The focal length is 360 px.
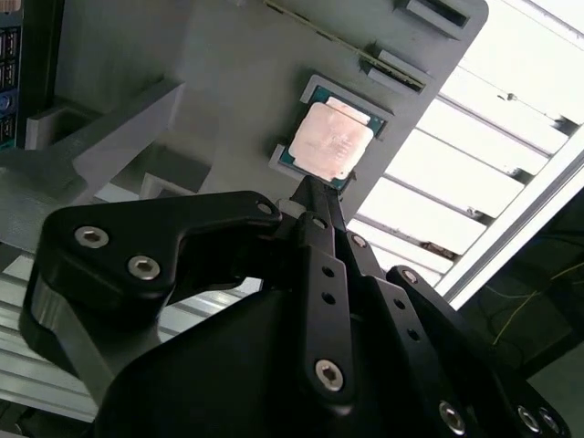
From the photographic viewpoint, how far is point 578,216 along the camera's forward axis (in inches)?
44.65

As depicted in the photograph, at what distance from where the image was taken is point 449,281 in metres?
0.305

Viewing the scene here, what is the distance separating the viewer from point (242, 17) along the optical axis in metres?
0.203

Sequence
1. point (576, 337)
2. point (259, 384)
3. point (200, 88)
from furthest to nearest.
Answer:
point (576, 337) → point (200, 88) → point (259, 384)

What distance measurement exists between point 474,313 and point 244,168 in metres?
1.492

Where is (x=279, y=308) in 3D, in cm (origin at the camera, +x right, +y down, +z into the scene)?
(-0.3, 2.1, 8.4)

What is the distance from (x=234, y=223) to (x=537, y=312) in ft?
5.628

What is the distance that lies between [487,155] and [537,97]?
45mm

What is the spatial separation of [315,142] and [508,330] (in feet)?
5.404

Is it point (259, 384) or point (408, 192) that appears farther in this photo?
point (408, 192)

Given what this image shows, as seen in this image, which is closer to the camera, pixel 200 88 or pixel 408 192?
pixel 200 88

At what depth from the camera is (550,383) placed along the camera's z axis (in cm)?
155.8

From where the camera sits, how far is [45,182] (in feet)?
0.361

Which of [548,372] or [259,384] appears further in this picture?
[548,372]

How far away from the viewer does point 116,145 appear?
6.24 inches

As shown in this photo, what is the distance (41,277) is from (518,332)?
1819mm

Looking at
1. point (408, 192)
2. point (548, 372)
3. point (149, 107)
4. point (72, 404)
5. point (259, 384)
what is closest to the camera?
point (259, 384)

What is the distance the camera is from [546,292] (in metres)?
1.330

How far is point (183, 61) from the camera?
0.217 meters

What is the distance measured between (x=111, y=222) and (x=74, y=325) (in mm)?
22

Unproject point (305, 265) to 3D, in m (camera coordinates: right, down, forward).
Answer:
(0.004, 0.012, 0.092)

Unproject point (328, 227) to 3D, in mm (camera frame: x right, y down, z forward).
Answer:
(13, 4, 124)

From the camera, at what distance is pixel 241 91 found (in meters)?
0.224
